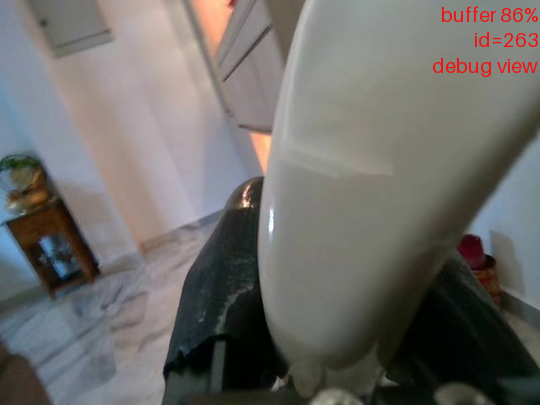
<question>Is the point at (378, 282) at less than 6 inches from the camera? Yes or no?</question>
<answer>Yes.</answer>
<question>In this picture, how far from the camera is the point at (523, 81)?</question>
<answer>~1.9 inches.</answer>
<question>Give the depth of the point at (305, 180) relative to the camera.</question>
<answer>~2.4 inches.</answer>
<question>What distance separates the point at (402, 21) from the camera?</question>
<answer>~2.0 inches.</answer>
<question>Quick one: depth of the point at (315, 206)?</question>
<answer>~2.4 inches.</answer>
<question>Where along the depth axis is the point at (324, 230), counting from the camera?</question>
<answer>~2.4 inches.</answer>
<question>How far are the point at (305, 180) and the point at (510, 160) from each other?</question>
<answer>~1.3 inches.</answer>
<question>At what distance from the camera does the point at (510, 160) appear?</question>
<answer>~2.2 inches.</answer>
